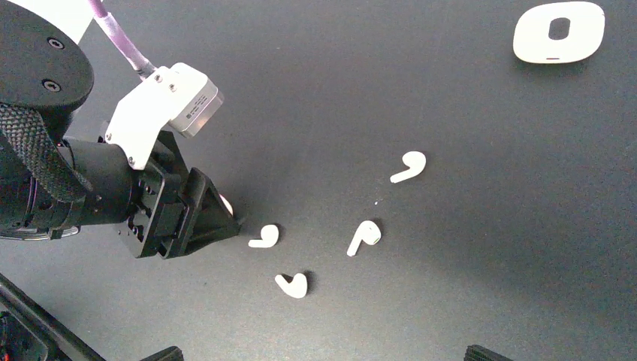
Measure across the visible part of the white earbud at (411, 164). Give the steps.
Real size ≈ 2.6 cm
Edge pixels: (403, 179), (419, 152)
Size in the image = √((419 − 403)² + (179 − 152)²) = 31 px
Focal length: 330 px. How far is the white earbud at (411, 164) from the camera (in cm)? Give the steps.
Distance from the camera = focal length × real size / size in the image = 330 × 2.6 / 31 = 27.7 cm
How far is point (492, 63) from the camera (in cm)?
26.3
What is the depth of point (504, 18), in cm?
27.2
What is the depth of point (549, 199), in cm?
21.6
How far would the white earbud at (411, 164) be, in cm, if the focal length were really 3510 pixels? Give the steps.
Distance from the camera = focal length × real size / size in the image = 3510 × 2.6 / 31 = 294.4 cm
